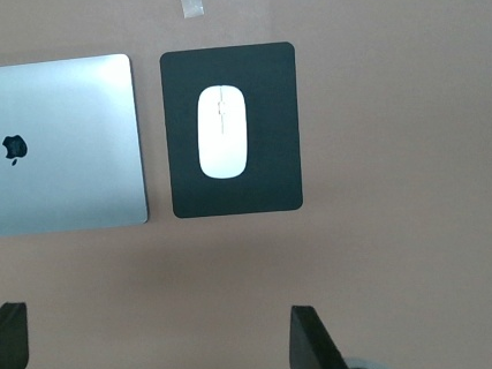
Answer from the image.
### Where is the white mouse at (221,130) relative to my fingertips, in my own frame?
5.1 cm to the right, 4.8 cm up, 39.2 cm forward

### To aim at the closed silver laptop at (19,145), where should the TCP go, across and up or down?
20.0 cm to the left, 2.9 cm up

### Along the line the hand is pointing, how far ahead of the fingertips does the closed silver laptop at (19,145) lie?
39.1 cm

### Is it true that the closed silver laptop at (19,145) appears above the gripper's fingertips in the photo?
yes

